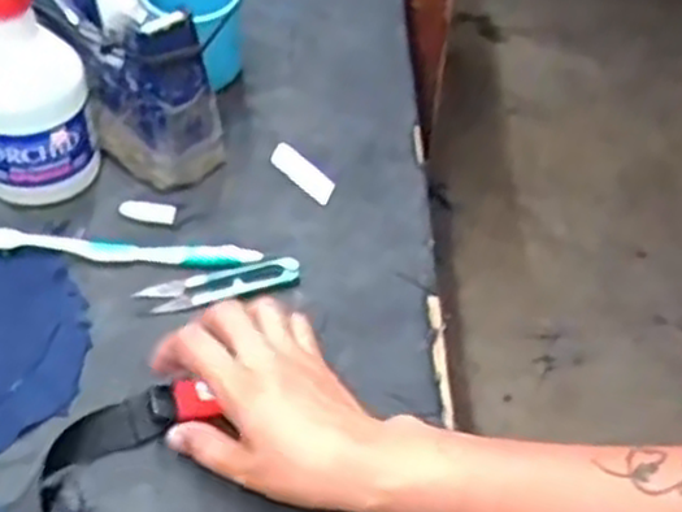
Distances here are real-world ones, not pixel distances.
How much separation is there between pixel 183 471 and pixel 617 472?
229 mm

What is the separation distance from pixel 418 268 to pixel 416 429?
170 millimetres

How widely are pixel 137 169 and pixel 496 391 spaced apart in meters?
1.10

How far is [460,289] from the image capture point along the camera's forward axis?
1680mm

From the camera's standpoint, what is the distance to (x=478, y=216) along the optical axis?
181.9 centimetres

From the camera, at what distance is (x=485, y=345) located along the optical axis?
163.8 centimetres

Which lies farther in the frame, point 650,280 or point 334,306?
point 650,280

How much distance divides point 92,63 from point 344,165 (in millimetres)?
188

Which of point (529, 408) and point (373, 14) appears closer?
point (373, 14)

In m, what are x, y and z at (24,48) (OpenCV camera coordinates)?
(-0.196, -0.128, 0.587)

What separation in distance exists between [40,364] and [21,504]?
10.8 centimetres

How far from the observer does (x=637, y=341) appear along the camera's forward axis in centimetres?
163.4

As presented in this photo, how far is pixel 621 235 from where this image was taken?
6.227 feet

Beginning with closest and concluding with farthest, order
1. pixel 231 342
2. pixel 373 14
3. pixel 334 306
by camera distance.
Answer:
pixel 231 342, pixel 334 306, pixel 373 14

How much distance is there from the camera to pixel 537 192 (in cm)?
185.1

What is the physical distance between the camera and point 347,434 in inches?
18.17

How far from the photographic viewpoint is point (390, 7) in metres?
0.82

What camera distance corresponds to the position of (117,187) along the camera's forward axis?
25.92 inches

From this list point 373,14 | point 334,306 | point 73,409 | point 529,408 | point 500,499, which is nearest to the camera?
point 500,499

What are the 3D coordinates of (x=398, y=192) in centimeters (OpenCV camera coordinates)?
(4.1, -4.5, 67.0)

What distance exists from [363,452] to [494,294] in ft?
4.06

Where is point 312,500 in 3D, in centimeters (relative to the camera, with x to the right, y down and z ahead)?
(-1.4, 11.9, 45.7)

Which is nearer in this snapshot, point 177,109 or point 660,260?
point 177,109
